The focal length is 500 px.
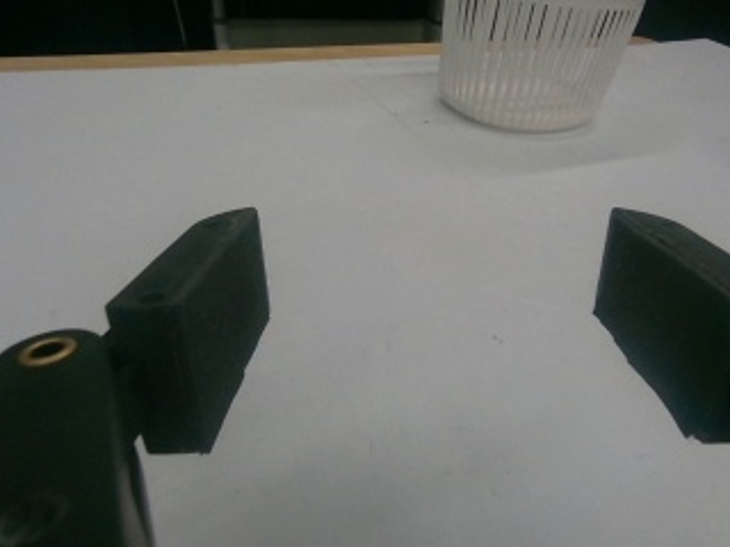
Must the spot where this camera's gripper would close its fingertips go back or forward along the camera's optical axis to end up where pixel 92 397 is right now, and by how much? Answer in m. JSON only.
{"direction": "back", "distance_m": 0.043}

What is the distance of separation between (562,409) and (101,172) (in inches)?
9.64

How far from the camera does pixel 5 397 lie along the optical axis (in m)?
0.065

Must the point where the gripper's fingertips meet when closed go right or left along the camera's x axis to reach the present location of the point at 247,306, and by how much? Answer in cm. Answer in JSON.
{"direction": "left", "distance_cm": 3.8}

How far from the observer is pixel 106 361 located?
0.232 ft

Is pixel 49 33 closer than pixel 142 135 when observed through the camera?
No

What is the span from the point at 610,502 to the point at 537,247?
127 millimetres

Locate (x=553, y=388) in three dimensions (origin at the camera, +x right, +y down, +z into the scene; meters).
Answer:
(0.067, 0.041, 0.171)

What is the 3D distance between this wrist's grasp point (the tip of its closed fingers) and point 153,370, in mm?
58

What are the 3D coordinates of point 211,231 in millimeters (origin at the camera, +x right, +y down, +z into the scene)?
(-30, -8, 99)

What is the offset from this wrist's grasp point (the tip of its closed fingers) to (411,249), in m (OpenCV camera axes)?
(0.008, -0.007, 0.123)

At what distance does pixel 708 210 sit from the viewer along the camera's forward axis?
278 millimetres

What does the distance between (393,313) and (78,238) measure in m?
0.138

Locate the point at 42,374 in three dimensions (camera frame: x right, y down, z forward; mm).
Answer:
(-42, 13, 68)

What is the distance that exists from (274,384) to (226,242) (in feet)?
0.278

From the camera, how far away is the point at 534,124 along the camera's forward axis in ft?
1.085

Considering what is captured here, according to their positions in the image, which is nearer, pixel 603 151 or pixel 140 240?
pixel 140 240

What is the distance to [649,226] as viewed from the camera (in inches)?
3.73

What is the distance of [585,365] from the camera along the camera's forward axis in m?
0.180

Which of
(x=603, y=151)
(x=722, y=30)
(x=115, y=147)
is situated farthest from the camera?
(x=722, y=30)

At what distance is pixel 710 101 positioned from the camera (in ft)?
1.433

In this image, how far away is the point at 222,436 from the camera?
152 mm

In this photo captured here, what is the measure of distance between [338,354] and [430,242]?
82mm

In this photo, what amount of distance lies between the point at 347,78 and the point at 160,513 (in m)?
0.348

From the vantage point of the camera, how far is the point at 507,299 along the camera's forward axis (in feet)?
0.678

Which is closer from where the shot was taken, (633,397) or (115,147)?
(633,397)

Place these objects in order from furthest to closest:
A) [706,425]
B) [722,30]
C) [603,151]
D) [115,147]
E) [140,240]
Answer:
[722,30] > [603,151] > [115,147] > [140,240] > [706,425]
